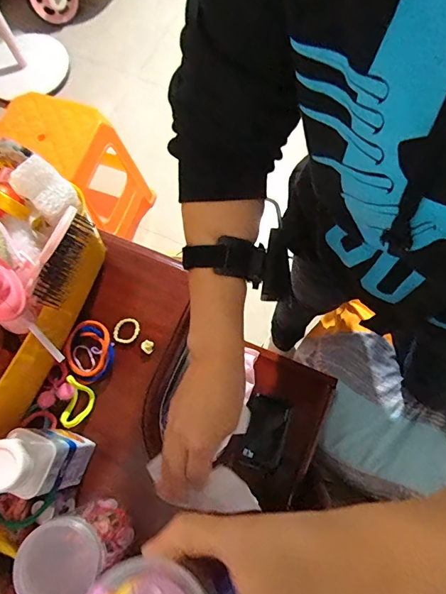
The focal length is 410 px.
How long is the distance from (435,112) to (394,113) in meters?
0.022

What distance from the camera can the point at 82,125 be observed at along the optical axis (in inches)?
42.68

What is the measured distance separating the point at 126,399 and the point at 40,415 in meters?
0.093

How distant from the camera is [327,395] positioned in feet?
2.250

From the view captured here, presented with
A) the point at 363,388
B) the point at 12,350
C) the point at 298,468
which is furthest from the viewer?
the point at 363,388

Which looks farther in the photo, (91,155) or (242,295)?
(91,155)

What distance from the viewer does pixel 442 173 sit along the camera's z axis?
0.207 metres

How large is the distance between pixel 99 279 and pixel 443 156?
0.406 m

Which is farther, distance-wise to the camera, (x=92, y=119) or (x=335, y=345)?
(x=92, y=119)

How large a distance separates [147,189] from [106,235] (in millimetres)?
911

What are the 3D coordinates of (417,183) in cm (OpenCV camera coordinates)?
(10.2, -5.9, 21.6)

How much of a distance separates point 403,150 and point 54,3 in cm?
190.5

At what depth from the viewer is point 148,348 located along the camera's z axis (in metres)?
0.474

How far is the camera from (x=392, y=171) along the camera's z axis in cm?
22.2

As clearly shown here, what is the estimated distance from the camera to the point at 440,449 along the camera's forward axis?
737 mm

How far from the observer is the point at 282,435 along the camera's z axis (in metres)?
0.660

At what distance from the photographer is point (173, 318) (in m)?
0.489

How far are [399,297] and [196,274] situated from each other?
0.656 feet

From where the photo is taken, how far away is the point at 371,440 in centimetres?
74.1

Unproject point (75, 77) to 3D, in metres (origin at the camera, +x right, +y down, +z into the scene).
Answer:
(-0.574, -0.852, 1.605)

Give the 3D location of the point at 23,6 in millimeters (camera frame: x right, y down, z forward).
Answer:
(-752, -1095, 1561)

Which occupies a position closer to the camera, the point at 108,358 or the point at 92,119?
the point at 108,358

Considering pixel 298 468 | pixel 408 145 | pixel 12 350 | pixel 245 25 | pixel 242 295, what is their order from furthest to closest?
pixel 298 468 > pixel 12 350 > pixel 242 295 > pixel 245 25 > pixel 408 145
